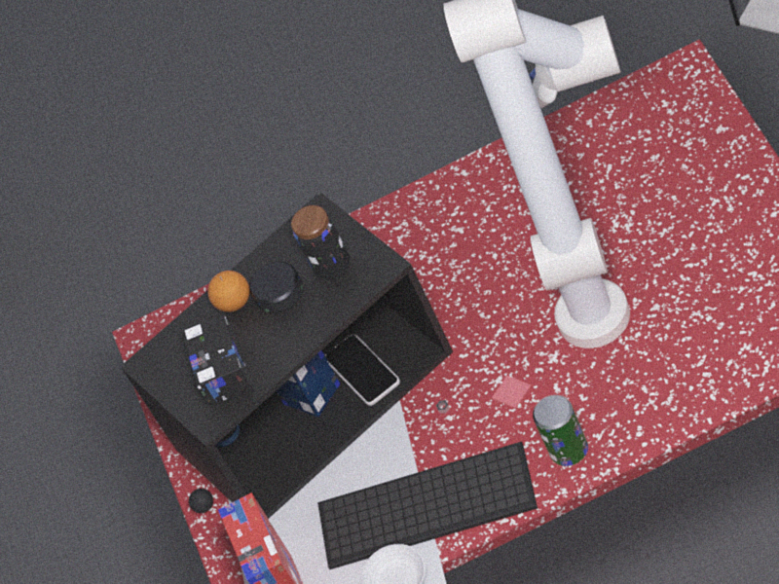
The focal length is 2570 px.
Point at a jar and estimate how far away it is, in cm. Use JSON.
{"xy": [320, 242], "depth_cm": 415.2}
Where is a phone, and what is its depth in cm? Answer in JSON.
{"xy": [361, 370], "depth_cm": 441.2}
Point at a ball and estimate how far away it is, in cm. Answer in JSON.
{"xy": [201, 500], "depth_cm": 433.0}
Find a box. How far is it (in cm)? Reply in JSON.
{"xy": [258, 544], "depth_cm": 404.2}
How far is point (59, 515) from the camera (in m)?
5.500
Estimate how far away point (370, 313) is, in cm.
448.9
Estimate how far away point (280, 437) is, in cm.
438.9
